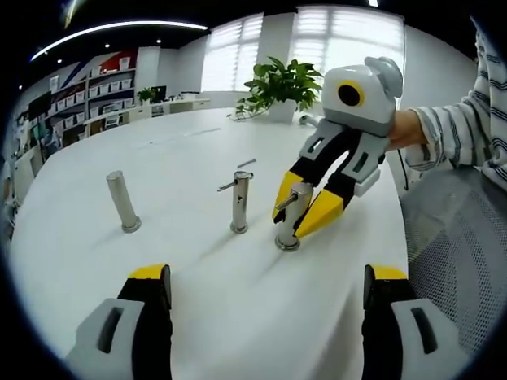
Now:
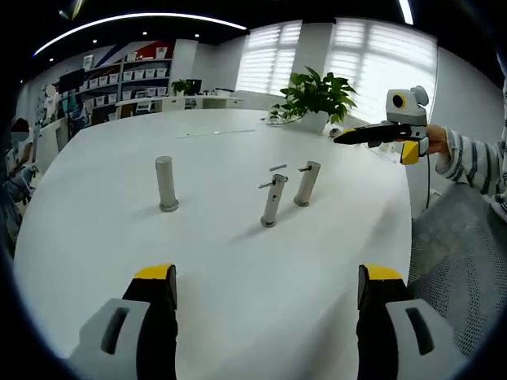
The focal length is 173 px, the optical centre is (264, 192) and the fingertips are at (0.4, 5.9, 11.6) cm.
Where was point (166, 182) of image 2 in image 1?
[122, 199]
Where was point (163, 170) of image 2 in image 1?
[116, 187]
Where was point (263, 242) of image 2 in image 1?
[235, 252]
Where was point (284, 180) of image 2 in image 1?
[248, 177]
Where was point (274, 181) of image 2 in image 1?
[236, 180]
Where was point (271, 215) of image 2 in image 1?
[240, 219]
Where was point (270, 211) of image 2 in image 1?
[238, 214]
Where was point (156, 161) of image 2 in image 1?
[107, 178]
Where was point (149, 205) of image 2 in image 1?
[111, 228]
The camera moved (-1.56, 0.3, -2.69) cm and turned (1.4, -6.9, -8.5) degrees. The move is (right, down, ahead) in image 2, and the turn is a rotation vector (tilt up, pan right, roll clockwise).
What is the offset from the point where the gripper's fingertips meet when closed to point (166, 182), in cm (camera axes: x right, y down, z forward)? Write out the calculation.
In image 1: (122, 199)
Lens distortion: too large to triangulate
Depth by eye ≈ 17.3 cm
Right of the camera ≈ -11.0 cm
Down from the camera ≈ -1.1 cm
Offset = (right, down, depth) - fingertips = (-11.0, -1.1, 17.3) - (0.4, 5.9, 11.6) = (-11.4, -7.0, 5.7) cm
Is that point where the fingertips would close? no
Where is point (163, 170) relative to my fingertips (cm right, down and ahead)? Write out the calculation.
In image 1: (116, 187)
Lens distortion: too large to triangulate
Depth by eye ≈ 16.3 cm
Right of the camera ≈ -10.9 cm
Down from the camera ≈ -2.4 cm
Offset = (right, down, depth) - fingertips = (-10.9, -2.4, 16.3) - (0.4, 5.9, 11.6) = (-11.3, -8.3, 4.7) cm
Is that point where the fingertips would close? no
